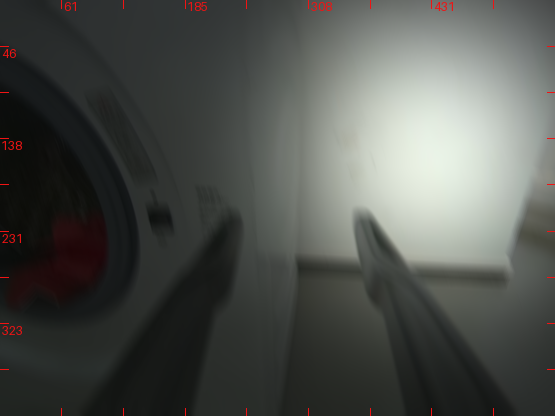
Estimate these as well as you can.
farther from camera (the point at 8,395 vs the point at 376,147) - the point at 376,147
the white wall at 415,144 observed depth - 79.2 cm
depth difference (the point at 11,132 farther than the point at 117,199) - 28.2 cm
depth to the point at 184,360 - 6.5 cm
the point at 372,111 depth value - 78.4 cm
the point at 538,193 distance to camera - 123.9 cm
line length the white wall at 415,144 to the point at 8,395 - 102.5 cm
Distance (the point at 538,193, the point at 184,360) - 171.5 cm
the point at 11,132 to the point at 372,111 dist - 83.1 cm
